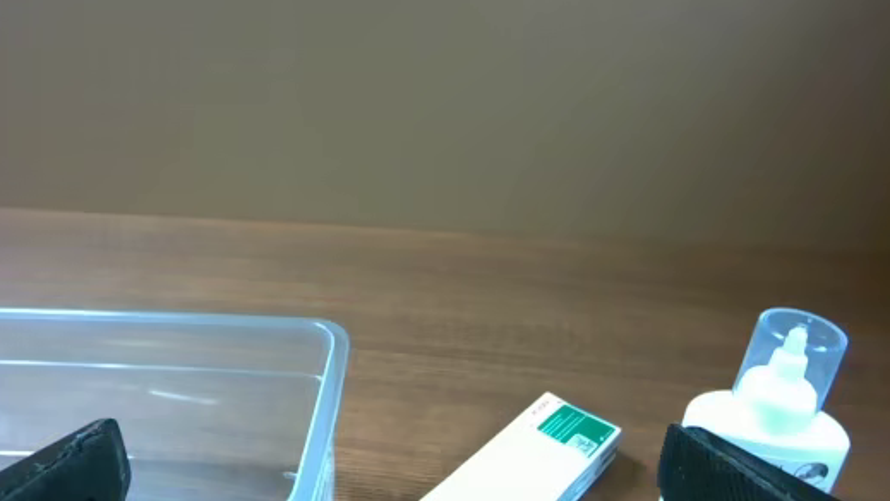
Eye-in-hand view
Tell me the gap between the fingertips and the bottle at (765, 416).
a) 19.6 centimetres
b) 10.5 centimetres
a
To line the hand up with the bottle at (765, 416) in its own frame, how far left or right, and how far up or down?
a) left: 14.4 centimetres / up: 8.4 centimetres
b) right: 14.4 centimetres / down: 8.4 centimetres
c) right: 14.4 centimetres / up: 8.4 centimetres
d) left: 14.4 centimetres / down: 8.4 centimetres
b
